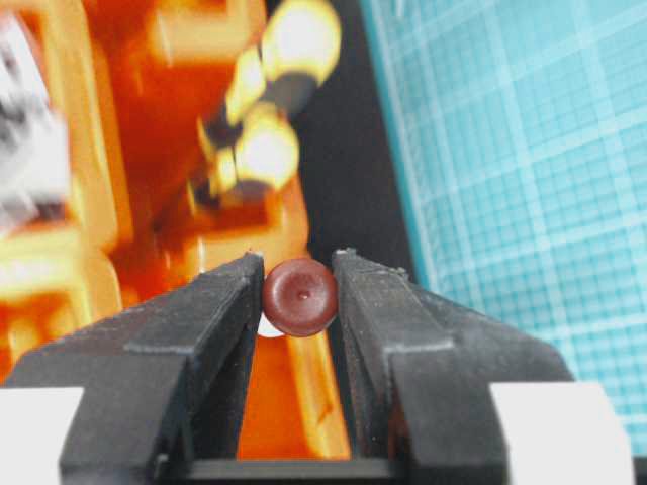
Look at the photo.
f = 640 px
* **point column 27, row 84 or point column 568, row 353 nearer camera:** Point column 27, row 84.
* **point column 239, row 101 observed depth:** 27.2 centimetres.
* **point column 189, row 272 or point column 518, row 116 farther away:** Point column 518, row 116.
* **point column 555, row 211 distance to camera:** 36.7 centimetres.
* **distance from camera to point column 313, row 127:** 50.5 centimetres.
